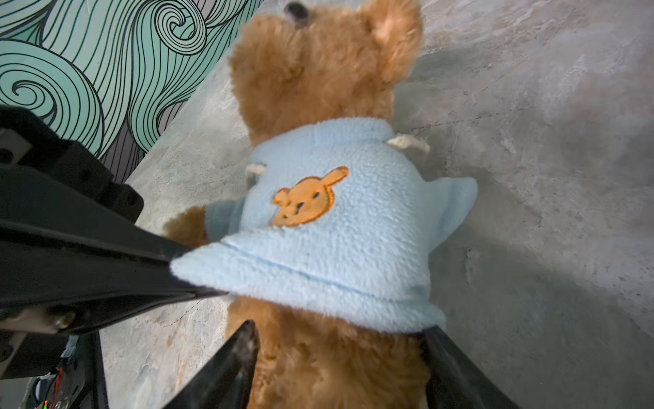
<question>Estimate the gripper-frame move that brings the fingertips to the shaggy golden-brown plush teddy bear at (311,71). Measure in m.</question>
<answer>Move the gripper 0.012 metres left, 0.090 metres up and 0.085 metres forward.</answer>
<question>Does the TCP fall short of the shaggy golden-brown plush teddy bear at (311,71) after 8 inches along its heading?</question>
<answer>nope</answer>
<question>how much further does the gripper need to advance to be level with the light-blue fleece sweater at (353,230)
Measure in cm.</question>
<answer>Approximately 0.7 centimetres.</answer>
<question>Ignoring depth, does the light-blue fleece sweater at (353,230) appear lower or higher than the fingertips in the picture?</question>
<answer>In the picture, the light-blue fleece sweater at (353,230) appears higher than the fingertips.</answer>
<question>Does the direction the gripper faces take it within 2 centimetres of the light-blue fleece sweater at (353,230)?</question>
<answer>nope</answer>
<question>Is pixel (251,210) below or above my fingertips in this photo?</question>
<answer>Pixel (251,210) appears above the fingertips in the photo.</answer>
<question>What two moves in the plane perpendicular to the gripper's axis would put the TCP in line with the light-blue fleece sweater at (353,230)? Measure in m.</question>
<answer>In the gripper's frame, pointing the fingers straight at the light-blue fleece sweater at (353,230) calls for a shift of 0.007 metres right and 0.042 metres up.</answer>
